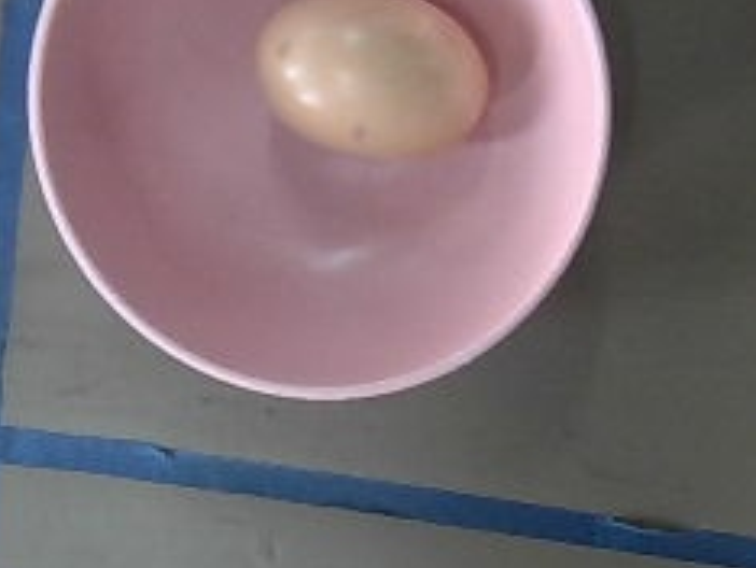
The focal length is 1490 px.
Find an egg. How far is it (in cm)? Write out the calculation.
Location: (366, 69)
Endpoints: (260, 71), (486, 71)
Size in pixels = 486 − 260 = 226 px
Physical size ≈ 5.6 cm
Distance from the camera = focal length × physical size ÷ size in pixels = 1490 × 5.6 ÷ 226 = 36.9 cm
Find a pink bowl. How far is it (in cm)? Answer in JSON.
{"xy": [311, 272], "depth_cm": 39.5}
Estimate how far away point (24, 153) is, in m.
0.401
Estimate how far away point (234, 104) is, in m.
0.391
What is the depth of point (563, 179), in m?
0.362
